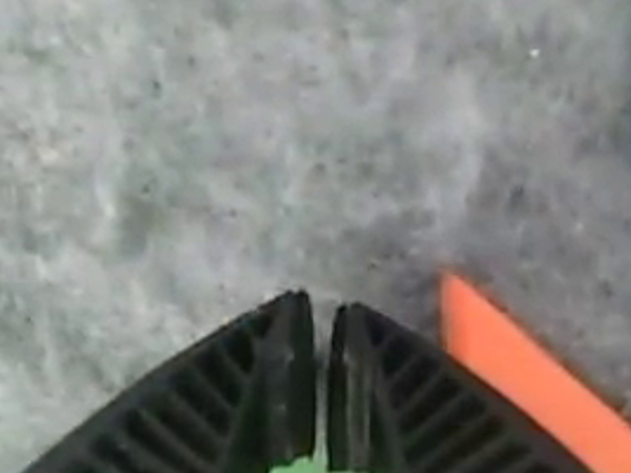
How far into the scene is the surface at (x=570, y=424), counting from the camera? In cm, please. Answer: Approximately 12.5cm.
depth from camera for the surface at (x=601, y=198)
In cm, please. Answer: Somewhere near 12.7cm.
distance from camera to the surface at (x=36, y=236)? In cm, please. Answer: Maybe 13.2cm.
From where this photo was taken, how far away is the surface at (x=479, y=328)? In cm, please. Answer: The camera is 12.4cm from the surface at (x=479, y=328).
The surface at (x=389, y=323) — depth? In cm, please. Answer: Maybe 11.8cm.
distance camera the surface at (x=424, y=140)
In cm, please. Answer: 12.6cm.
